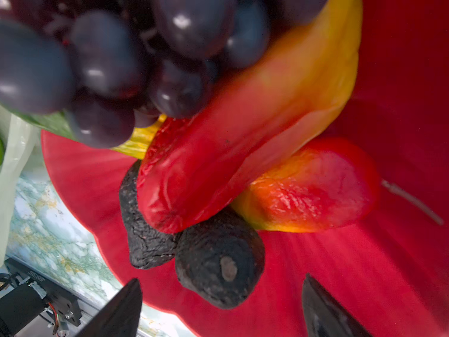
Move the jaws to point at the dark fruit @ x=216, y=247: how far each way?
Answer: left by 1 millimeter and up by 20 millimeters
